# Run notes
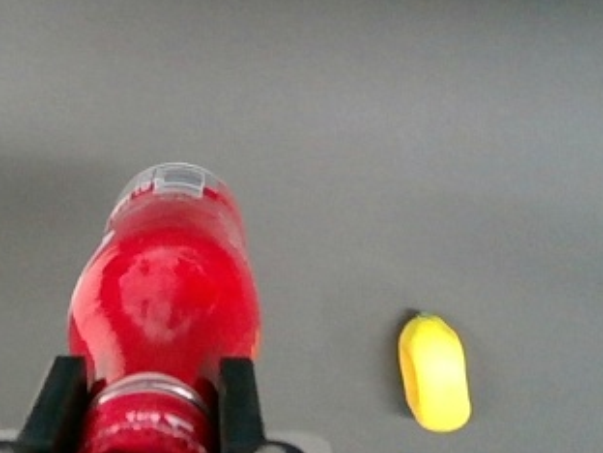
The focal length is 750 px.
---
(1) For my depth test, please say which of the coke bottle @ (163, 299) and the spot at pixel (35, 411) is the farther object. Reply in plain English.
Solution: That's the coke bottle @ (163, 299).
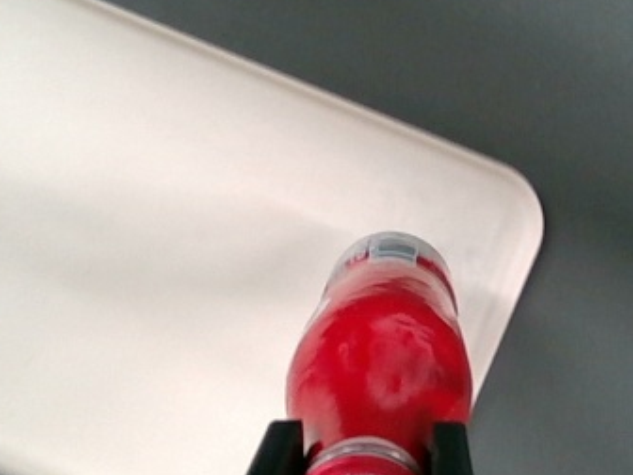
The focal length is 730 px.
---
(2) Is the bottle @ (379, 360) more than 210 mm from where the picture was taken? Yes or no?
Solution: no
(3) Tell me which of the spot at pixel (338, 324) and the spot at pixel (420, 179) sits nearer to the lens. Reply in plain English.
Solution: It's the spot at pixel (338, 324).
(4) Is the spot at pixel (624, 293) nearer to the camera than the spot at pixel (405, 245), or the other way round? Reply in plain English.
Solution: The spot at pixel (405, 245), it seems.
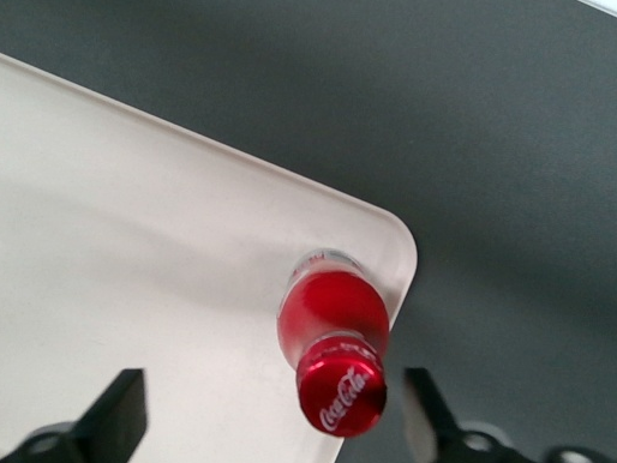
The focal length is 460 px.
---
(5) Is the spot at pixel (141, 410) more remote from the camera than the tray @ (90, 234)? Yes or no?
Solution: no
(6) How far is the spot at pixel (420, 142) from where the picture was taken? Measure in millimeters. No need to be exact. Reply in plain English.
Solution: Close to 321 mm.
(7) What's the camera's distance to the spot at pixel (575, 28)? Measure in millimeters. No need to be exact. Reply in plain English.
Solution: Depth: 319 mm.
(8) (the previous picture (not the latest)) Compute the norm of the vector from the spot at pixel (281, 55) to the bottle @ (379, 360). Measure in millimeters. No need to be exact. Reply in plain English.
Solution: Best guess: 277 mm.
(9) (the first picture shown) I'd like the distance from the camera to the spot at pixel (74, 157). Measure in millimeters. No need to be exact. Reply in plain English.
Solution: About 534 mm from the camera.
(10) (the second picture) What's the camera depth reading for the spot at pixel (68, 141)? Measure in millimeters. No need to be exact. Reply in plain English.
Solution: 424 mm.
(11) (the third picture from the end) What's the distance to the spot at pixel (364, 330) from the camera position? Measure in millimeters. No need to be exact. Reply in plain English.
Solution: It's roughly 600 mm from the lens.
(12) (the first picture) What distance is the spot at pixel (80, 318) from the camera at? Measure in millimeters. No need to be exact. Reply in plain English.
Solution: Approximately 170 mm.
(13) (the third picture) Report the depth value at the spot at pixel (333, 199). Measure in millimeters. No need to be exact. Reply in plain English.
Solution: 322 mm.
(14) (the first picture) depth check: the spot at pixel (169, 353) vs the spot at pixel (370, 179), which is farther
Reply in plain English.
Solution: The spot at pixel (370, 179), it's more distant.
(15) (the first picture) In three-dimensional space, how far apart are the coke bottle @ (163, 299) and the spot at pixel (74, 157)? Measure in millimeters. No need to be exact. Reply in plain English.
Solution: It's about 401 mm.
